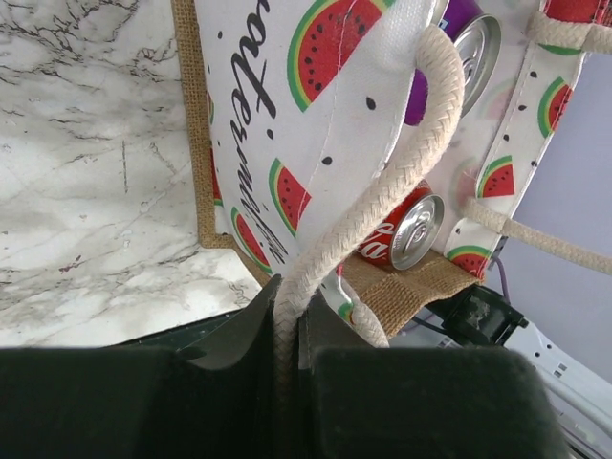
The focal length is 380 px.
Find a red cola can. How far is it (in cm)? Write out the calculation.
Position in the image: (403, 239)
Edge pixels: (378, 264), (441, 199)
Apparent size = √((441 − 378)² + (264 − 199)²) = 91 px
True size ≈ 5.8 cm
Distance = focal length × true size / apparent size = 380 × 5.8 / 91 = 24.2 cm
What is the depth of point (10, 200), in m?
0.188
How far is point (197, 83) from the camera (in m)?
0.217
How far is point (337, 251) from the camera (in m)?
0.095
